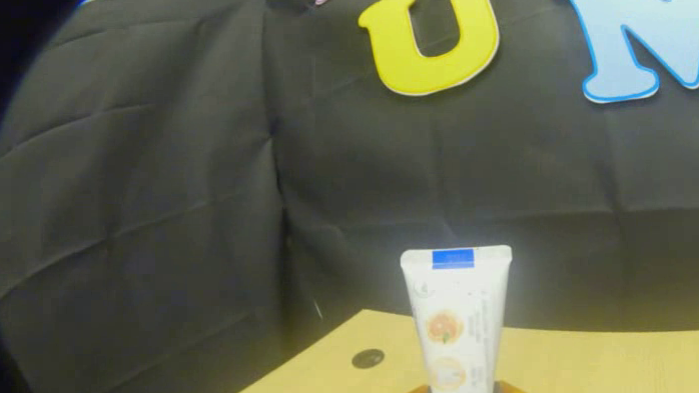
Query: Compute the depth of the point at (378,307) in camera coordinates. Report lengths in centimeters. Tell me briefly.
Result: I'd say 73.2 cm.
Query: Along the viewing direction, how far away is the toothpaste seen at (457,344), in centimeters? Tell me briefly.
Result: Close to 9.4 cm.
Query: Checking: how far is the point at (236,101) from my camera right now, in centimeters? Tell me briefly.
Result: Estimated at 91.2 cm.
Query: What's the distance between the point at (236,101) and the toothpaste seen at (457,344), in centimeters? Tell me briefly.
Result: About 98.9 cm.
Query: Give the 3D distance separating the point at (697,318) and the point at (308,310). Report lengths in centimeters. Tell me briefly.
Result: Just about 96.8 cm.
Query: Camera distance of the point at (357,139), in centimeters? Tell me briefly.
Result: Maybe 71.3 cm.
Query: Camera-to-point at (697,318) range, in centimeters? Tell me briefly.
Result: Looks like 21.7 cm.
